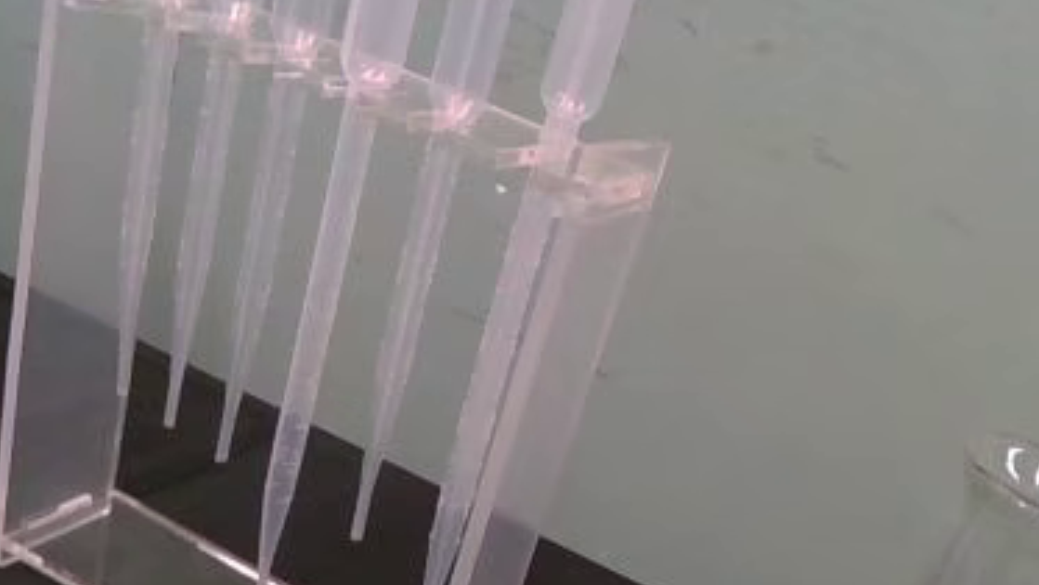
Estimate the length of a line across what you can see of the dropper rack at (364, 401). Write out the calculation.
Actual span ≈ 16.1 cm
Opposite edges: (16, 282), (559, 468)
Span in the image = √((559 − 16)² + (468 − 282)²) = 574 px
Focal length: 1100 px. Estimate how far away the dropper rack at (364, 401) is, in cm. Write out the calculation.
Distance from the camera = focal length × actual span / span in the image = 1100 × 16.1 / 574 = 30.9 cm
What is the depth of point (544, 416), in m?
0.270
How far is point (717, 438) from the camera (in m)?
0.701
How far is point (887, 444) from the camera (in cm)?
66.4
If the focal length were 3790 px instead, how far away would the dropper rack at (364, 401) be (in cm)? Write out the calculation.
Distance from the camera = focal length × actual span / span in the image = 3790 × 16.1 / 574 = 106.3 cm
